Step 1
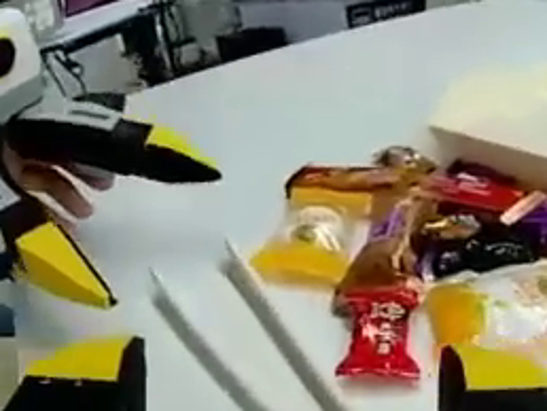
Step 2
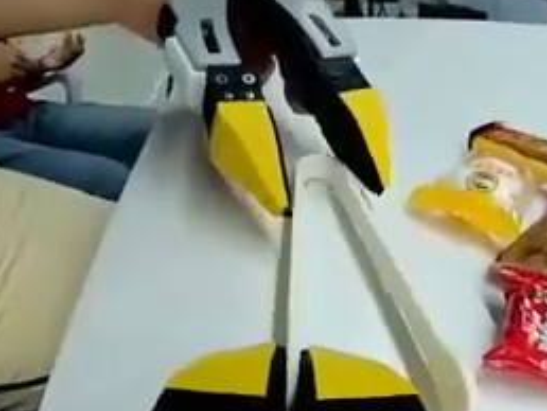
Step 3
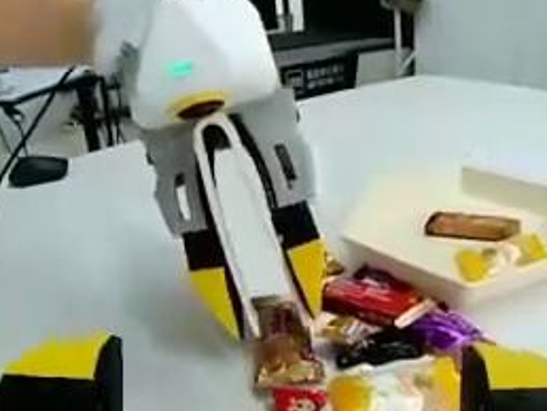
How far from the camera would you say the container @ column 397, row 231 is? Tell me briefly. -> 396 millimetres or so.
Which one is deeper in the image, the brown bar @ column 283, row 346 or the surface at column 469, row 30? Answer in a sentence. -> That's the surface at column 469, row 30.
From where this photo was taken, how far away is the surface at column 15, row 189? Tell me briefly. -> Somewhere near 579 millimetres.
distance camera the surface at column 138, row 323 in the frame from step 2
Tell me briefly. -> Close to 140 millimetres.
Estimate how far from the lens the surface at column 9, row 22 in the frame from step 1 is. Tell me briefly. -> 197 millimetres.
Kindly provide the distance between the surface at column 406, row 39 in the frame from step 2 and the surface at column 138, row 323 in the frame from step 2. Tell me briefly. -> roughly 493 millimetres
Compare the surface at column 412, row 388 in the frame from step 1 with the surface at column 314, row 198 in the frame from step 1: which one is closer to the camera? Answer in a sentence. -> The surface at column 412, row 388 in the frame from step 1 sits closer.
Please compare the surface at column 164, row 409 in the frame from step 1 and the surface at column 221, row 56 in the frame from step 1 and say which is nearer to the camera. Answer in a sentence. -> I'd say the surface at column 164, row 409 in the frame from step 1.
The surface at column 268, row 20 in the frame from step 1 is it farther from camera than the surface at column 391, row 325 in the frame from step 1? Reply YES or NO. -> YES
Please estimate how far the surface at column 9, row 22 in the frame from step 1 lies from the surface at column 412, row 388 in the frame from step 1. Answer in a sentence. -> The distance is about 258 millimetres.
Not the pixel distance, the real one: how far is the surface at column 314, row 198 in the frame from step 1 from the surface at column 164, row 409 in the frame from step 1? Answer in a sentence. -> I'd say 151 millimetres.
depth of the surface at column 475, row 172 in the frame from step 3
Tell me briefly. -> Somewhere near 431 millimetres.
